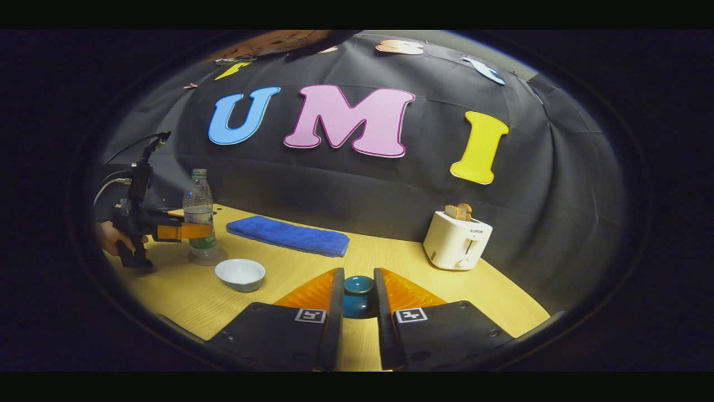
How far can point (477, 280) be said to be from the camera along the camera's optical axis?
13.69 inches

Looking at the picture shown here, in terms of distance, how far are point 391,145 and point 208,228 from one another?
54.6 cm

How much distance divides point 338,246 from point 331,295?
1.211ft

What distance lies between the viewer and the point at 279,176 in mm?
584

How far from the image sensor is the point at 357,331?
0.19 metres

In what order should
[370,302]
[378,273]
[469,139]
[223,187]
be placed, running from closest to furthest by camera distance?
[370,302] → [378,273] → [469,139] → [223,187]

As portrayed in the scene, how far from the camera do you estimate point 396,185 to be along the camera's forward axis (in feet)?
1.84

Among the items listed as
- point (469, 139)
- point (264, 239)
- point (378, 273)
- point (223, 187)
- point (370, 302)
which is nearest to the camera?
point (370, 302)

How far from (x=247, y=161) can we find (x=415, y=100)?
0.67 m

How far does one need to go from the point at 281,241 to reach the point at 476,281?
1.723 ft

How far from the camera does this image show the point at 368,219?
2.000ft

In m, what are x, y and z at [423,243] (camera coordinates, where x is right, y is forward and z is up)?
(0.238, 0.613, -0.157)

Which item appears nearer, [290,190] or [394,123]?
[394,123]

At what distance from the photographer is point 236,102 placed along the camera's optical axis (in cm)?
50.7

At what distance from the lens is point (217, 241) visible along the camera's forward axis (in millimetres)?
355

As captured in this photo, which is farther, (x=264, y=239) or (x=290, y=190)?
(x=290, y=190)

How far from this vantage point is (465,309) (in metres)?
0.06

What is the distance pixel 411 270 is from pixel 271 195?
555 millimetres

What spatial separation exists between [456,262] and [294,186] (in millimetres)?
570

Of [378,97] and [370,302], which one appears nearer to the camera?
[370,302]

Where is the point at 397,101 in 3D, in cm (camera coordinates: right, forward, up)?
(13.3, 49.4, 40.0)

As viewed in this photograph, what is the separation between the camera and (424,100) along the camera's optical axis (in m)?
0.48

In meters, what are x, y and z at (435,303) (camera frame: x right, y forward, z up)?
(0.044, 0.080, -0.063)
